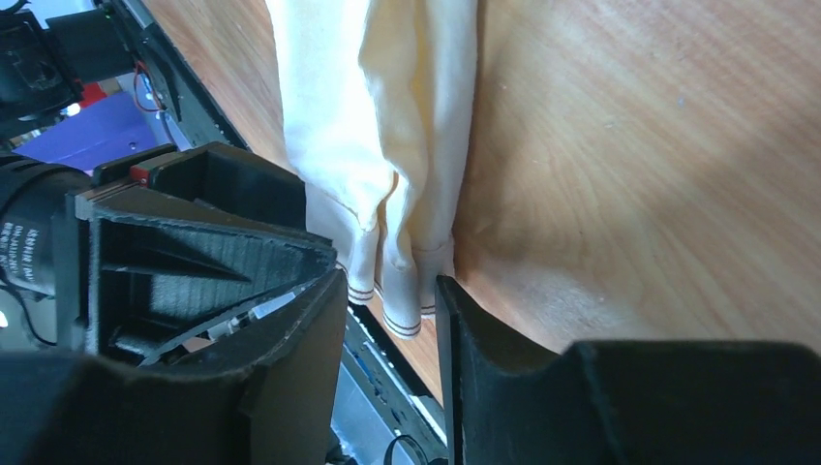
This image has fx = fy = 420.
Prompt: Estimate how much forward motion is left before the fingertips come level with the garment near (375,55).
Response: Something like 0.6 in.

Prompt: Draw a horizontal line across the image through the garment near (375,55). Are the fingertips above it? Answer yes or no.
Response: No.

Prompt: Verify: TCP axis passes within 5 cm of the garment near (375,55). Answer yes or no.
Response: no

